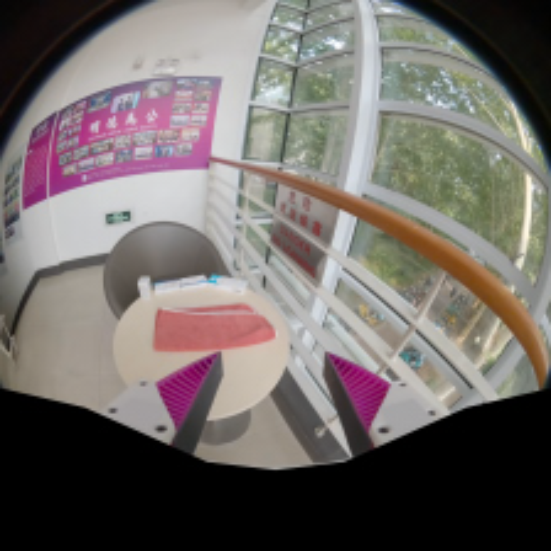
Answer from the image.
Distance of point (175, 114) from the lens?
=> 1.61 m
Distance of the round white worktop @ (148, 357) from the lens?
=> 0.51 m
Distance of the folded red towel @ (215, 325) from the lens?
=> 0.65 m
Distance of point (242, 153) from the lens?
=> 2.38 m
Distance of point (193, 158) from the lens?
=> 2.02 m
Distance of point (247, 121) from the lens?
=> 2.15 m
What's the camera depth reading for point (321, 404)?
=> 0.82 m
